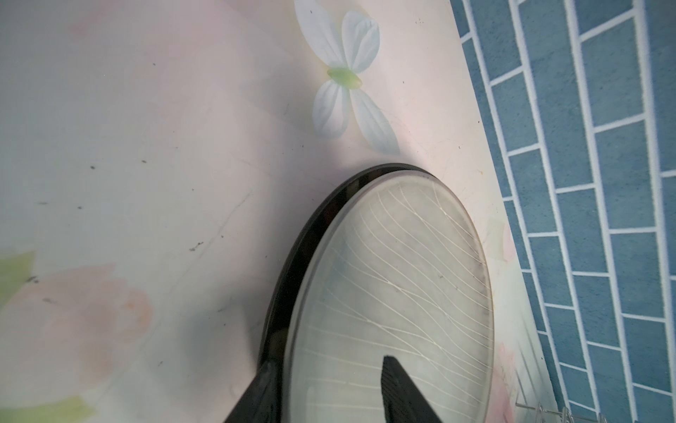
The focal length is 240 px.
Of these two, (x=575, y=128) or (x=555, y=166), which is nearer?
(x=575, y=128)

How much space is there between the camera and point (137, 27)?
0.332ft

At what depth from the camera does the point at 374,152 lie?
18.3 cm

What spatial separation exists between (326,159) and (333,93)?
0.046 metres

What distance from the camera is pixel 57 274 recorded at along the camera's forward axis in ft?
0.269

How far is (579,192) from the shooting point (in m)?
0.301

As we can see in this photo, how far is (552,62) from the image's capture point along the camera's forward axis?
26.6cm

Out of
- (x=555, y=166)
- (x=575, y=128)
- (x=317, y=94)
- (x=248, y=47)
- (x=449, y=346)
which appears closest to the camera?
(x=248, y=47)

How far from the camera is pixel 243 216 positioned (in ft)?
0.396

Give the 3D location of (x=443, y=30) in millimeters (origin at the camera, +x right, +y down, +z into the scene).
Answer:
(128, -209, 265)

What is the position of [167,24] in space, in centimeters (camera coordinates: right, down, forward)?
(-7.3, -8.8, 10.8)

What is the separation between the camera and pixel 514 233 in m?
0.376

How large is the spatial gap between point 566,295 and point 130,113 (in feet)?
1.775

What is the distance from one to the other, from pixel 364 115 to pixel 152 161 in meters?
0.139

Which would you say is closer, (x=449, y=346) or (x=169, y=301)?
(x=169, y=301)

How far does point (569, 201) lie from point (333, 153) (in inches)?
13.76

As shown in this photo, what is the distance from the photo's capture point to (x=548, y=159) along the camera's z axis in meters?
0.306

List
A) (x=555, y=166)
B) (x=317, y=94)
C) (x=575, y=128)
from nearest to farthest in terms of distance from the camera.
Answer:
1. (x=317, y=94)
2. (x=575, y=128)
3. (x=555, y=166)

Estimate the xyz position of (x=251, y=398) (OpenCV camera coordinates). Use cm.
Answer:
(-2.2, 4.5, 6.8)

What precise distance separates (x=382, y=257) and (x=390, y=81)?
5.65 inches

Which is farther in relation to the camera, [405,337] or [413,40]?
[413,40]

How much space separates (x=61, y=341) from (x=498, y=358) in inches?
15.43

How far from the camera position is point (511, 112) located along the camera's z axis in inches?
12.20
